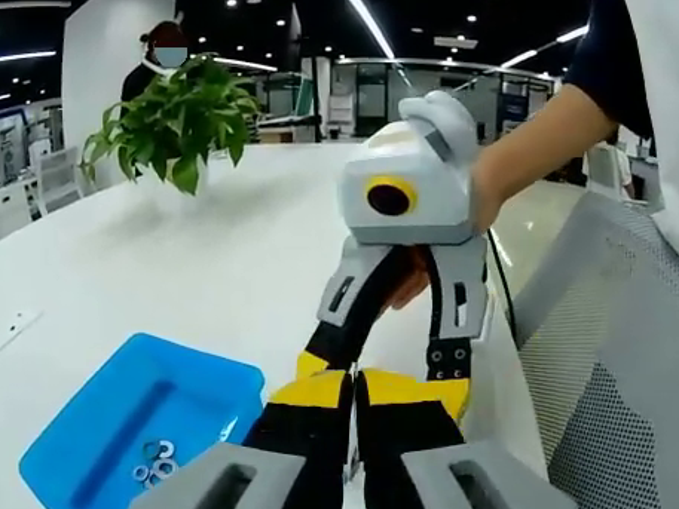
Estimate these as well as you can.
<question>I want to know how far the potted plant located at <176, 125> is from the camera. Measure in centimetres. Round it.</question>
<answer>45</answer>
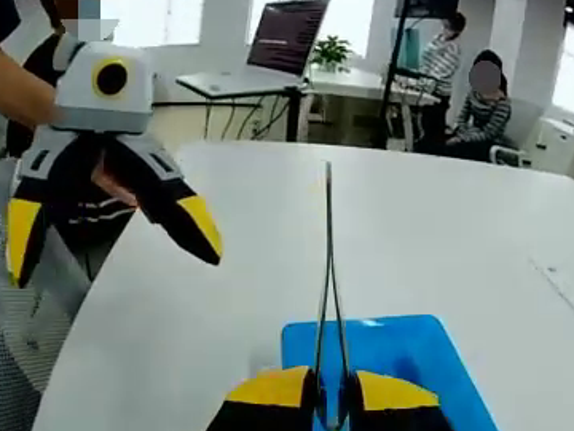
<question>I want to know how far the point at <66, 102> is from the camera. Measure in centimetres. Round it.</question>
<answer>19</answer>
